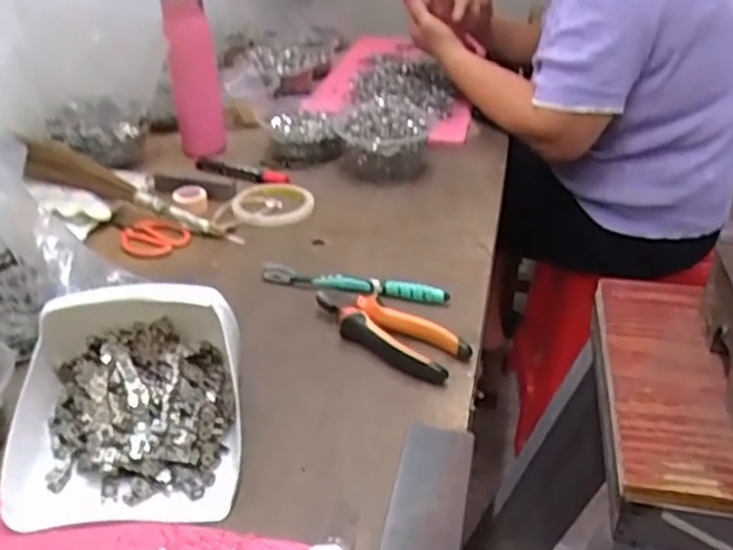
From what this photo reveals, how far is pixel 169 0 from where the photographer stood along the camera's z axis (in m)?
0.909

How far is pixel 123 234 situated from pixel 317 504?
44.1 cm

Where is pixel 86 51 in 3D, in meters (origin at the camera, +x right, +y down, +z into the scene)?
(-0.375, -0.298, 0.963)

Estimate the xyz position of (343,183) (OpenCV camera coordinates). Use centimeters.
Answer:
(-2.9, -11.6, 91.9)

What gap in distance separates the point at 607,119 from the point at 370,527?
821mm

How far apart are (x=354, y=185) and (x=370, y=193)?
0.039 metres

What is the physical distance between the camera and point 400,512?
0.475 m

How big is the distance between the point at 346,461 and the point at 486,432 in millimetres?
1030

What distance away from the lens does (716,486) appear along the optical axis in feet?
1.761

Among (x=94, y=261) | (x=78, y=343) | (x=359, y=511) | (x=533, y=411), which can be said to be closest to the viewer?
(x=359, y=511)

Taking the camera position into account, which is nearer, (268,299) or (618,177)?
(268,299)

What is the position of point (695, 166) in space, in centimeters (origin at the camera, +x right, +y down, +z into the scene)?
(50.4, -16.7, 110.1)

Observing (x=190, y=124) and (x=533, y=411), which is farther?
(x=533, y=411)

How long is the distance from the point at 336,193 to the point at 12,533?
0.539 metres

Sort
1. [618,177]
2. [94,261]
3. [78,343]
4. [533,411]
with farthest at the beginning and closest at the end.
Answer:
[533,411], [618,177], [94,261], [78,343]

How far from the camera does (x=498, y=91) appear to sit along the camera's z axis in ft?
3.600

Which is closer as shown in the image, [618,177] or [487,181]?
[487,181]

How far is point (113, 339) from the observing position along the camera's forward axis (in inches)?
22.19

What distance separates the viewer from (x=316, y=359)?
616mm

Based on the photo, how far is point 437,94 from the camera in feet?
3.732

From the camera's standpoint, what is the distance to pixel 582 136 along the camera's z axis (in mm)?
1138

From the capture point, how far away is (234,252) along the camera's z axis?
77.6cm

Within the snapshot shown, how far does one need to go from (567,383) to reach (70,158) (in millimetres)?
639
